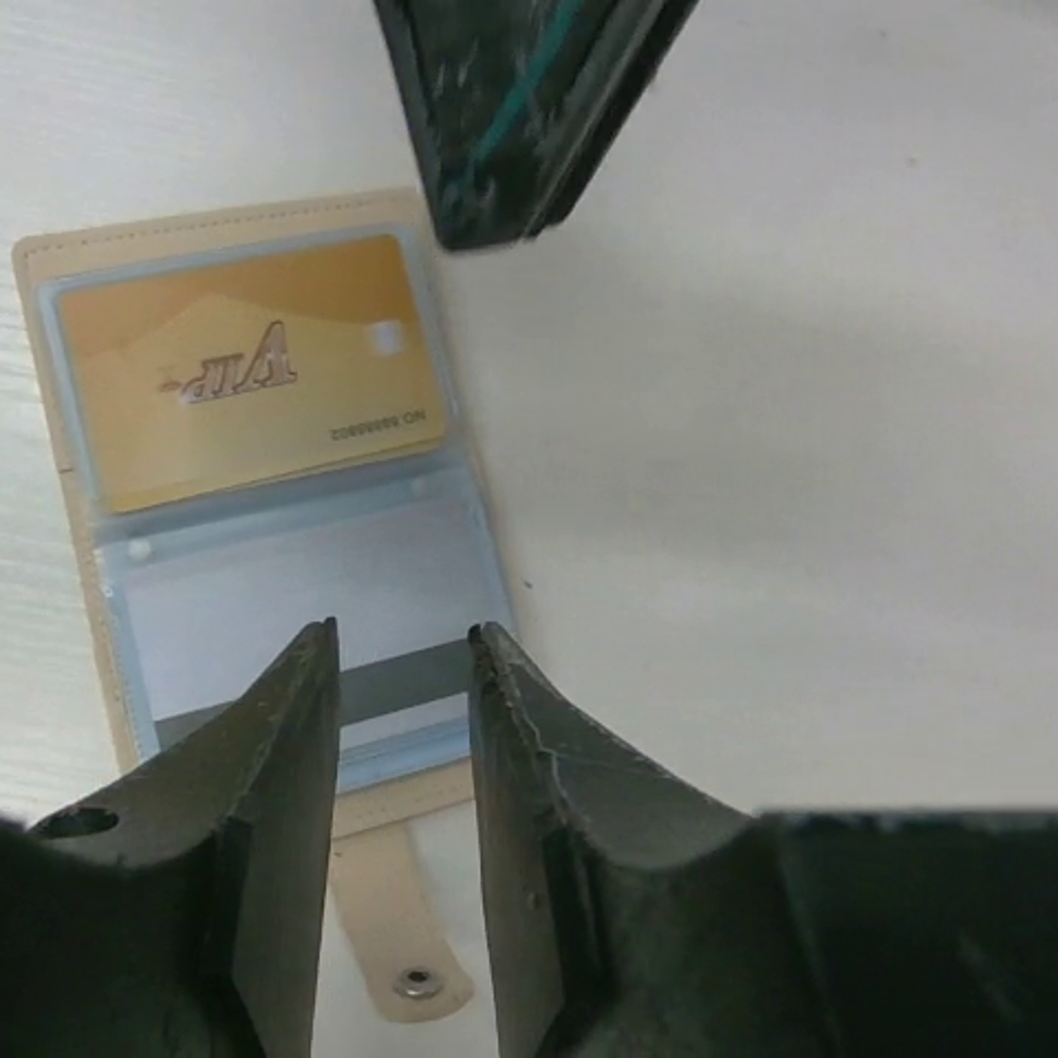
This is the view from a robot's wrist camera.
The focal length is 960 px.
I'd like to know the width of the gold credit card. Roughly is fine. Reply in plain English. The physical width of the gold credit card comes out to 5 cm.
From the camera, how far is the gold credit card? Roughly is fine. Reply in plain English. The depth at the gold credit card is 23 cm.
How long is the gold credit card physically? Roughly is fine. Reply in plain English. Measured along its longest side, the gold credit card is about 9 cm.
